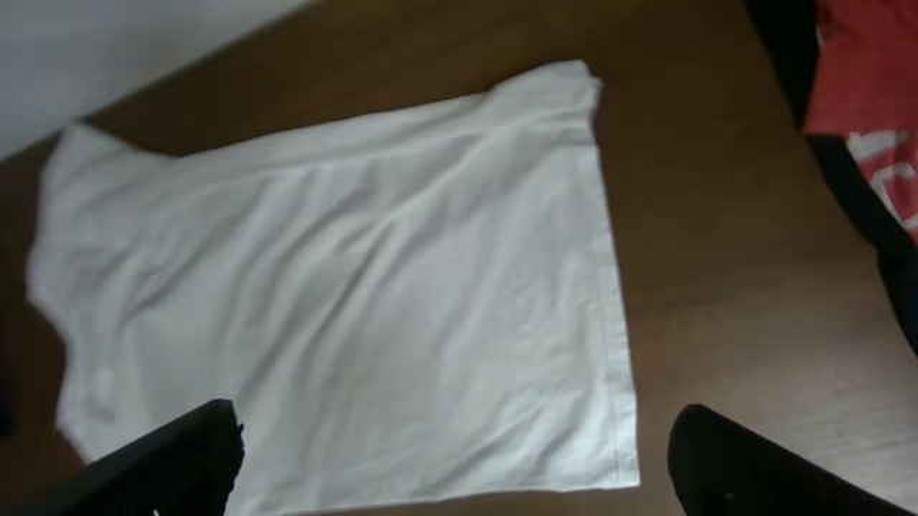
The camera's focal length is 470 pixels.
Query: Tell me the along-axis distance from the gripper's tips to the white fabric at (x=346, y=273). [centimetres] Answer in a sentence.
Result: Along the gripper's pointing direction, the white fabric at (x=346, y=273) lies ahead of the fingertips by 35.3 centimetres.
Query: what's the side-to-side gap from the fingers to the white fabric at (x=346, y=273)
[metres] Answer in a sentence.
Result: The left-right offset of the white fabric at (x=346, y=273) with respect to the end effector is 0.113 metres left.
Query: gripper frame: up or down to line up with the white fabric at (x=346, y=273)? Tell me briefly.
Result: Move down.
